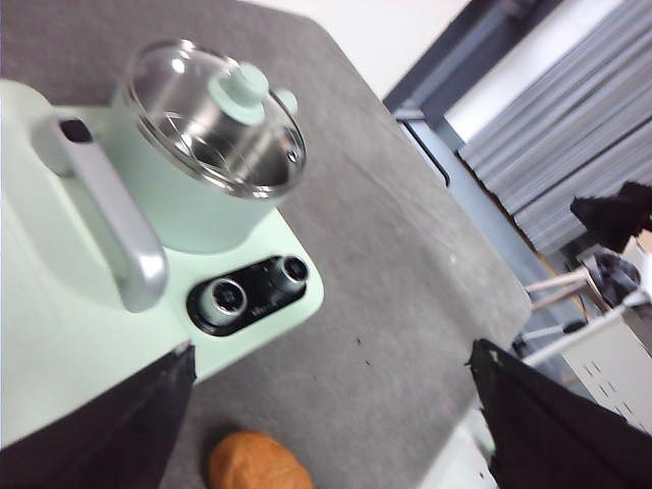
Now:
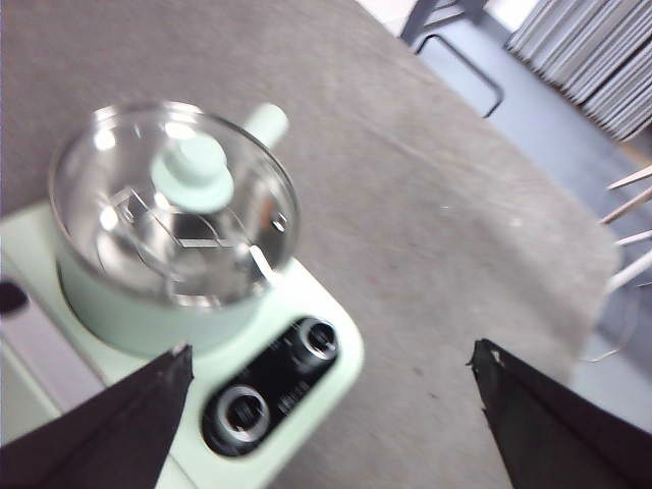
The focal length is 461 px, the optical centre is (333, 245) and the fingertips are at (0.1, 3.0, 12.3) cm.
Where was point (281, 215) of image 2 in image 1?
[294, 151]
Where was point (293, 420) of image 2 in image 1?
[262, 325]
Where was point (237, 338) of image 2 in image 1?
[226, 252]
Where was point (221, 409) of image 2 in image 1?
[208, 289]
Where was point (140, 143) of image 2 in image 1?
[196, 79]
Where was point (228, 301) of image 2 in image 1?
[238, 188]
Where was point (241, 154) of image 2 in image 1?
[270, 106]
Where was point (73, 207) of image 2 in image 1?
[144, 92]
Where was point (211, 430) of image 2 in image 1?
[194, 309]
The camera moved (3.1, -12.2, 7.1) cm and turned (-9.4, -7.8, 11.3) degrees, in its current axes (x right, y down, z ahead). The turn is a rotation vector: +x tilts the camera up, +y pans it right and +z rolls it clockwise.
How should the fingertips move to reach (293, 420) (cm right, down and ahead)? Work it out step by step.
In image 1: (262, 325)
Lens distortion: small
Without the rotation = (262, 325) rotated by (9.4, 7.8, -11.3) degrees = (335, 254)
Disparity in y = 254 − 420 = -166 px
Pixels from centre = 254 − 245 = 9 px
Depth = (focal length × move down − pixels from centre × move ahead) ÷ disparity = (461 × (-12.2) − 9 × 7.1) ÷ (-166) = (-5624.2 − 63.9) ÷ (-166) = -5688.1 ÷ (-166) = 34.3 cm
Right of the camera = (x − centre x) × depth ÷ focal length = (293 − 333) × 34.3 ÷ 461 = -3.0 cm
Down from the camera = (y − centre y) × depth ÷ focal length = (420 − 245) × 34.3 ÷ 461 = 13.0 cm
Offset = (right, down, depth) − fingertips = (-3.0, 13.0, 34.3) − (0.1, 3.0, 12.3) = (-3.1, 10.0, 22.0) cm
Between the fingers? no
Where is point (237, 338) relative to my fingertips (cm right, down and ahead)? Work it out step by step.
In image 1: (226, 252)
Lens distortion: small
Without the rotation = (226, 252) rotated by (9.4, 7.8, -11.3) degrees = (286, 191)
Disparity in y = 191 − 338 = -147 px
Pixels from centre = 191 − 245 = -54 px
Depth = (focal length × move down − pixels from centre × move ahead) ÷ disparity = (461 × (-12.2) − (-54) × 7.1) ÷ (-147) = (-5624.2 − (-383.4)) ÷ (-147) = -5240.8 ÷ (-147) = 35.7 cm
Right of the camera = (x − centre x) × depth ÷ focal length = (237 − 333) × 35.7 ÷ 461 = -7.4 cm
Down from the camera = (y − centre y) × depth ÷ focal length = (338 − 245) × 35.7 ÷ 461 = 7.2 cm
Offset = (right, down, depth) − fingertips = (-7.4, 7.2, 35.7) − (0.1, 3.0, 12.3) = (-7.5, 4.2, 23.4) cm
Between the fingers? no
